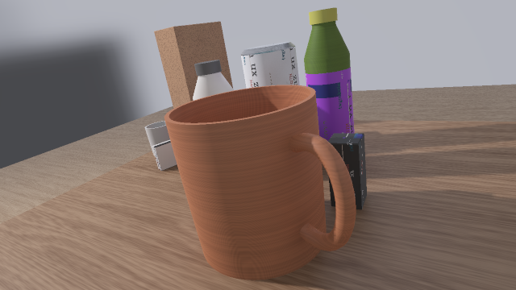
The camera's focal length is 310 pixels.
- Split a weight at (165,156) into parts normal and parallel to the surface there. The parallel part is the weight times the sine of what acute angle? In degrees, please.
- 90 degrees
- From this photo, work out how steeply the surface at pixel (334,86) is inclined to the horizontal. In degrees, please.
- 90 degrees
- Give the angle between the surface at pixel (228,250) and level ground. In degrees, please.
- 88 degrees
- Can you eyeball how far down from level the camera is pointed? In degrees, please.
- 19 degrees
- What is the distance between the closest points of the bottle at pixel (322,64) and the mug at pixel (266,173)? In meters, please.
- 0.11 meters
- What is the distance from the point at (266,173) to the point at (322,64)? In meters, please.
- 0.20 meters
